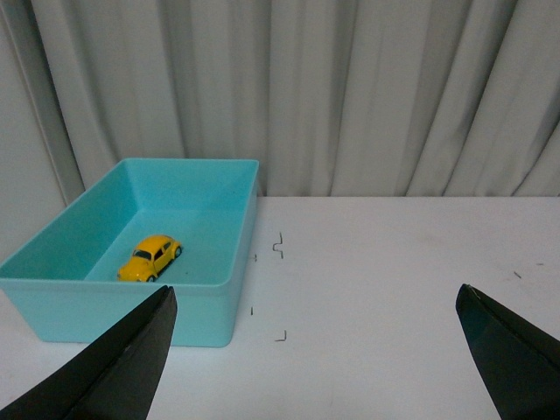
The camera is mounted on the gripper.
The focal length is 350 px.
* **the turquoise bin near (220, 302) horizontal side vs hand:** left
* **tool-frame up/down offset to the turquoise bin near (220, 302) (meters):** 0.170 down
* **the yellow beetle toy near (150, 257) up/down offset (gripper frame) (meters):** 0.200 down
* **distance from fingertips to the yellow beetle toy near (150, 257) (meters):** 0.386
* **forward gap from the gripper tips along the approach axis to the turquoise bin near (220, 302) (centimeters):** 17.1
